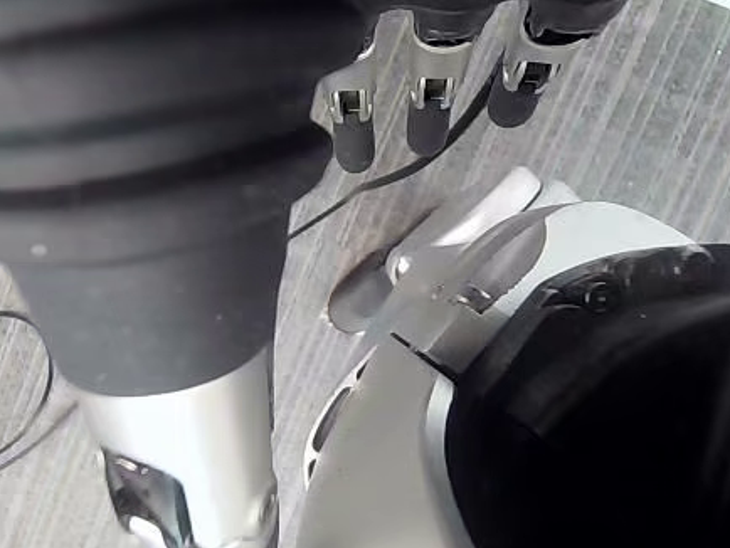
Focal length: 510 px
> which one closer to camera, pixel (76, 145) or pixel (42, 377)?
Pixel (76, 145).
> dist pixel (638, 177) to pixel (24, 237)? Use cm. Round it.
79 centimetres.
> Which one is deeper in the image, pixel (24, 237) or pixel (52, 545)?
Pixel (52, 545).
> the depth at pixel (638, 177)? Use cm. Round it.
72 centimetres.
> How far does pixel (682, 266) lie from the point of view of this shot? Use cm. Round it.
14 centimetres.
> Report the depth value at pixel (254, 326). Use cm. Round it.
7 centimetres.
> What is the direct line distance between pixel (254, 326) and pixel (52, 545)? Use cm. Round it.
81 centimetres.
